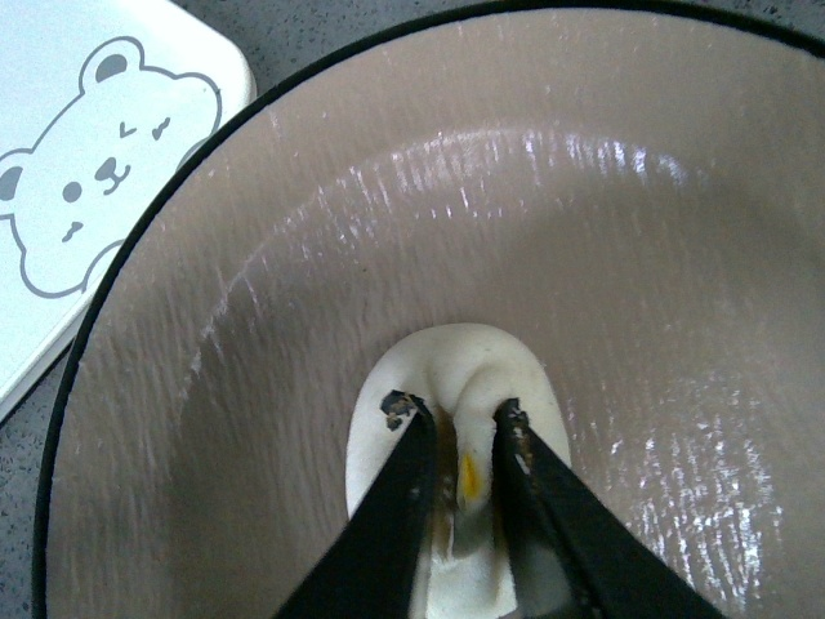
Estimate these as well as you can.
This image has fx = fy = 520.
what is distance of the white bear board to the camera The white bear board has a depth from the camera of 22.7 cm.
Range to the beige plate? The beige plate lies at roughly 12.6 cm from the camera.
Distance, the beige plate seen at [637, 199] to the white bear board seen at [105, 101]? The distance from the beige plate seen at [637, 199] to the white bear board seen at [105, 101] is 22.7 cm.
